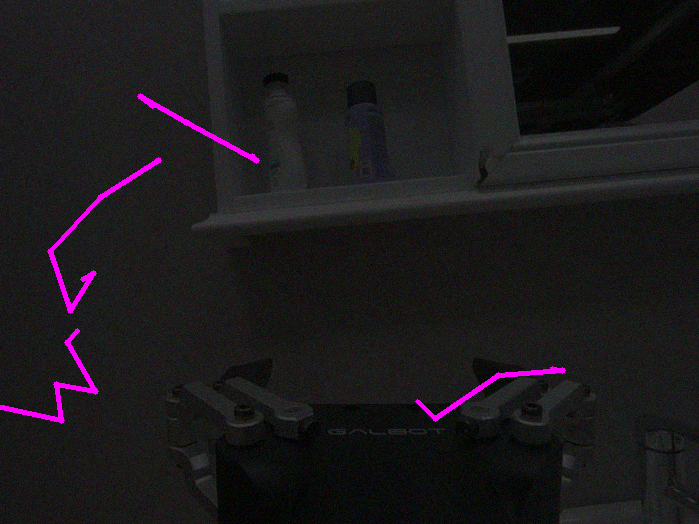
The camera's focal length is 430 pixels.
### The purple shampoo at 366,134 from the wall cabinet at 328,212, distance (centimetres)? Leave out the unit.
10.6

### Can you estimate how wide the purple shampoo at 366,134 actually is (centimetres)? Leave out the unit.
4.2

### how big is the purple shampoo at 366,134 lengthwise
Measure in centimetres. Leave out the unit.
11.9

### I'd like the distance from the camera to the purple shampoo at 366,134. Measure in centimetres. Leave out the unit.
47.4

